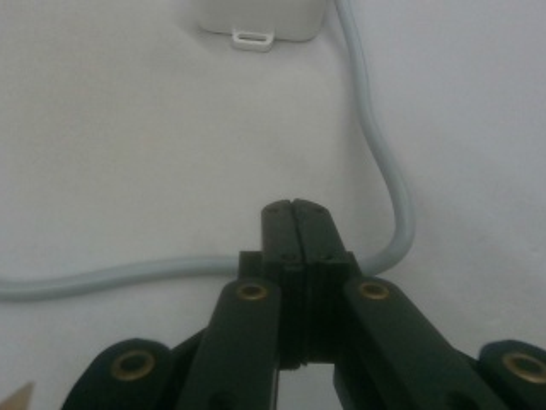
Q: Between the spot at (50, 332) and the spot at (244, 383), what's closest to the camera?
A: spot at (244, 383)
Q: Is the spot at (7, 258) more in the foreground than the spot at (302, 274)? Write 1 for yes and 0 for no.
A: 0
Q: Not the pixel distance, the real one: how far is the spot at (374, 262) from the spot at (260, 193)? Give it in centimeters.
A: 5.7
Q: Tell me the distance between the camera and the spot at (374, 262). Give it in centimeters.
A: 15.5
Q: the depth at the spot at (260, 193)? Give it in centimeters.
A: 16.8
